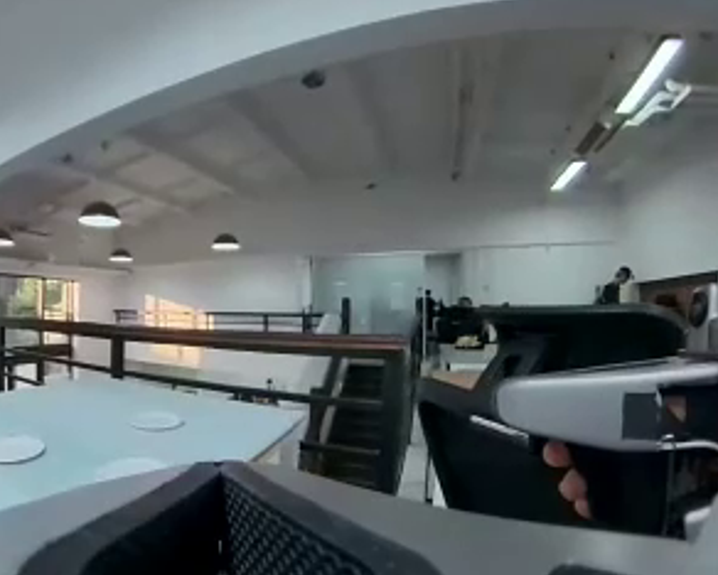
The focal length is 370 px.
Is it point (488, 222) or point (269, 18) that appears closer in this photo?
point (269, 18)

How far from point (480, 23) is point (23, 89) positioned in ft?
9.576

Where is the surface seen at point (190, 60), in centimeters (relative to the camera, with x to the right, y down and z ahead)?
(-70.1, -107.7, 143.0)

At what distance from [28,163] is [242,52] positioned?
187.8 cm

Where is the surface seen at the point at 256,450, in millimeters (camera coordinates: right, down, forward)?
(-218, 388, 812)

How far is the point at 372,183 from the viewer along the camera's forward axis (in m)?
6.851

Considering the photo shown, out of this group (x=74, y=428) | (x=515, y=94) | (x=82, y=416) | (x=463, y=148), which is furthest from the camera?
(x=463, y=148)

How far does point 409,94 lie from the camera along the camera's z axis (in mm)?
4318

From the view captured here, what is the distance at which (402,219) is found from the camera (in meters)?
6.871

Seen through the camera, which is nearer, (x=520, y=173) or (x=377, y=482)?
(x=377, y=482)

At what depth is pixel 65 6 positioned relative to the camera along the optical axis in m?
1.670

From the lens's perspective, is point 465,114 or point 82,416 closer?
point 82,416

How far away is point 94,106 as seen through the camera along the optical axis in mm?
1545

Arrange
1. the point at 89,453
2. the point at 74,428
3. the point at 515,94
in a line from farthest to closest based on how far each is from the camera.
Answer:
the point at 515,94 → the point at 74,428 → the point at 89,453

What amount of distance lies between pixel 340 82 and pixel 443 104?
135.6cm

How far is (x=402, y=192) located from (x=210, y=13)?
5.608m

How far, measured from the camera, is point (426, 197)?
22.325 ft

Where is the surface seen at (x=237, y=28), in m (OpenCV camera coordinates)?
(-0.453, -1.166, 1.393)

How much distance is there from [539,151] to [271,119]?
402.3 cm

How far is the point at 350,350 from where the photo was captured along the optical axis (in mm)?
1297

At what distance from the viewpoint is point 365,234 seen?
6.921m

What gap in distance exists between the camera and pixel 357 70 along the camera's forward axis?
377.0 cm

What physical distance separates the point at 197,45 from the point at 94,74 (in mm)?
765
